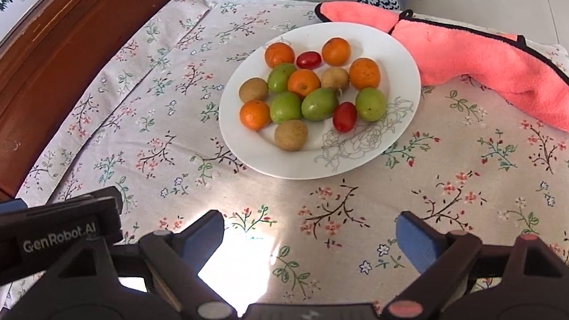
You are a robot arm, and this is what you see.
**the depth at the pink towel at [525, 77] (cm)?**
about 25.9 cm

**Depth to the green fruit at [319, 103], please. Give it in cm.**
about 28.9 cm

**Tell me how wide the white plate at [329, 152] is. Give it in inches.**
about 8.1 in

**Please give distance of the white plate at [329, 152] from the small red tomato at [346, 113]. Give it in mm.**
about 37 mm

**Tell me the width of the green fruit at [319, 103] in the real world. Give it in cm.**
about 3.3 cm

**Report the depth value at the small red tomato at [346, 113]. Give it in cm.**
about 28.2 cm

